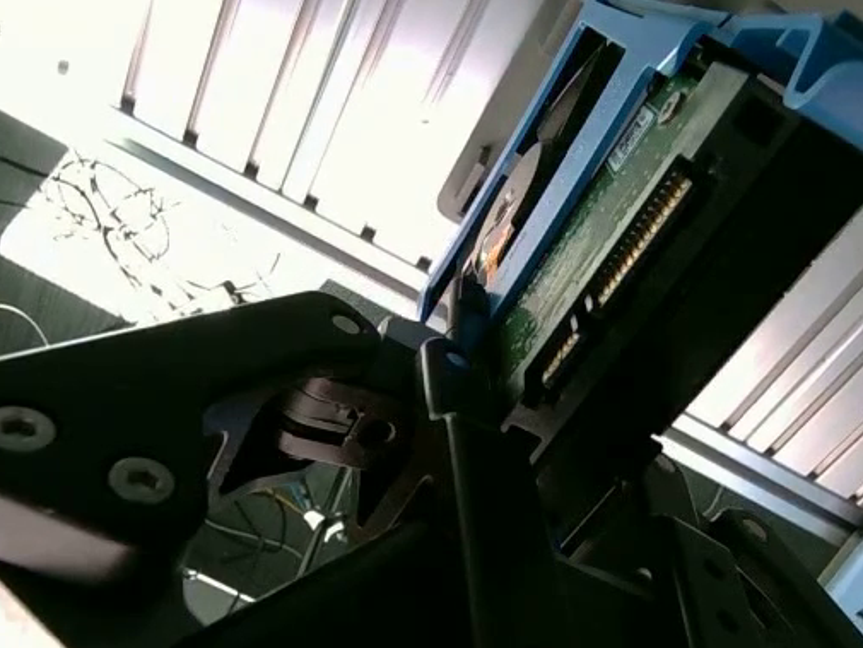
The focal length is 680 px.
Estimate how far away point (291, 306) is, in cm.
10.8
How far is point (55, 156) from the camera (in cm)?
126.5
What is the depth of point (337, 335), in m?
0.108
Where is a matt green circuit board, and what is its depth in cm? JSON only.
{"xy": [677, 120], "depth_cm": 11.2}
